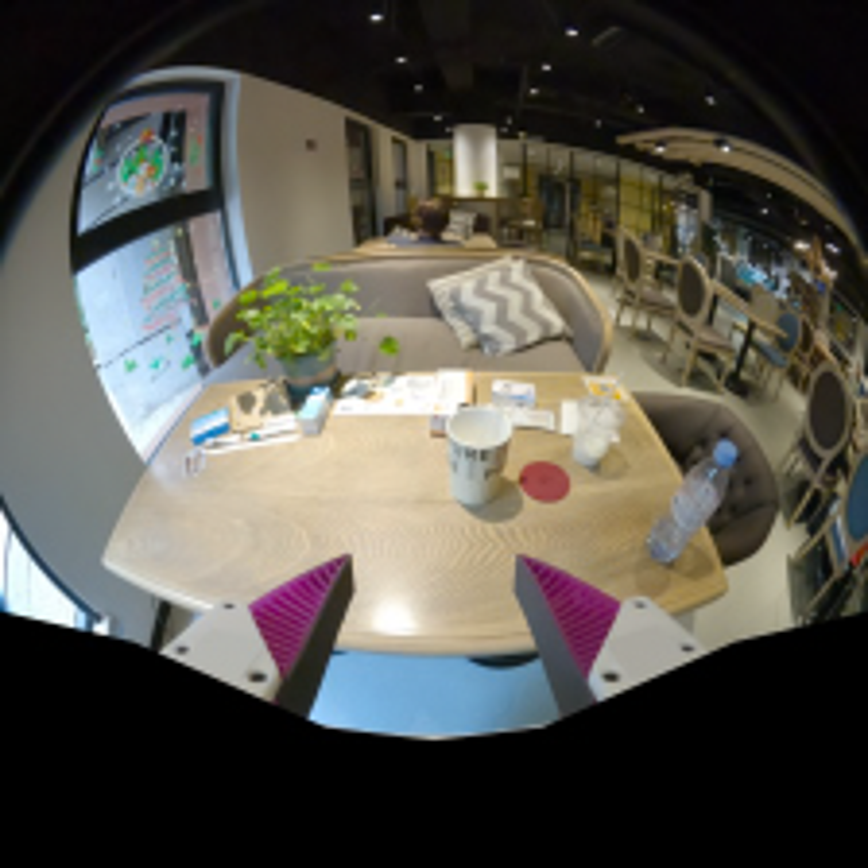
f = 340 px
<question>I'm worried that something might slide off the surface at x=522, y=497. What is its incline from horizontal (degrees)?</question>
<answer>approx. 0 deg</answer>
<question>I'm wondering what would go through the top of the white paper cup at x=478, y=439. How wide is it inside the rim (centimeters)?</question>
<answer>approx. 8.3 centimetres</answer>
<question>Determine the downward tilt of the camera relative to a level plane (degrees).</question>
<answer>approx. 41 deg</answer>
